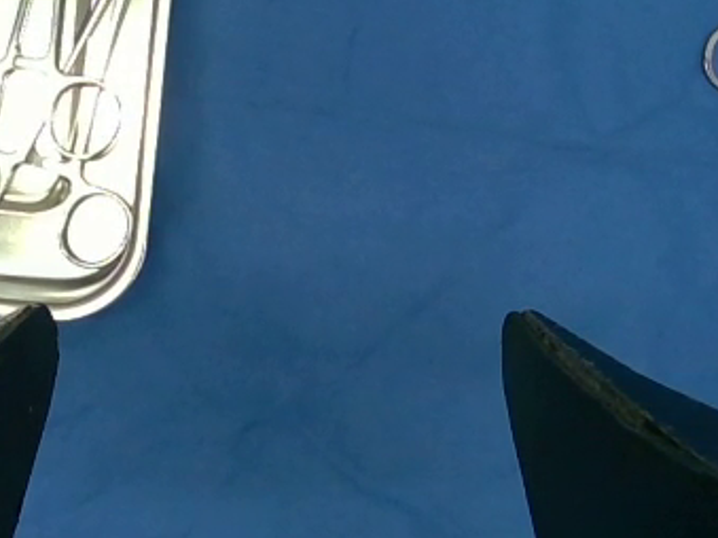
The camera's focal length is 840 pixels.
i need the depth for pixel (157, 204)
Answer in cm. Depth: 31.5cm.
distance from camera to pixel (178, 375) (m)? About 0.323m.
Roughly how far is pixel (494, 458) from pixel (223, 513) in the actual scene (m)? Somewhere around 0.113m.
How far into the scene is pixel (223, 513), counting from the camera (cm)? Close to 33.2cm.
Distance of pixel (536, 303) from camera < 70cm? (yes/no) Yes.
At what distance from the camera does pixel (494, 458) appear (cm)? Somewhere near 35.2cm.
